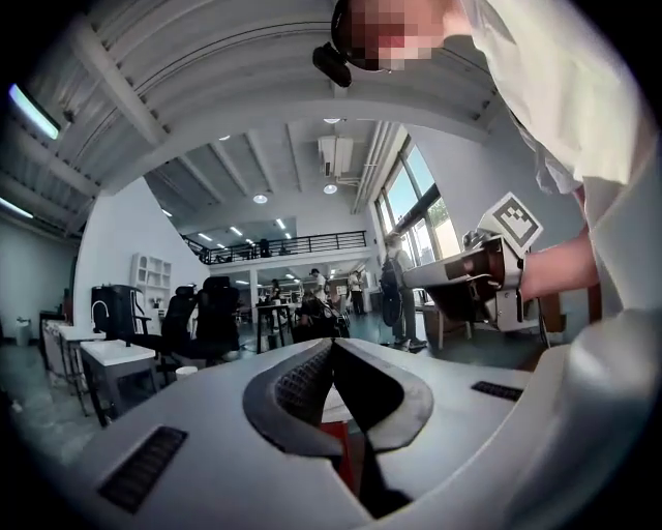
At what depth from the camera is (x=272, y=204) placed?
4.291 metres

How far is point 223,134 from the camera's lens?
1061 mm

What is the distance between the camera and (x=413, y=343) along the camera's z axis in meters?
1.793
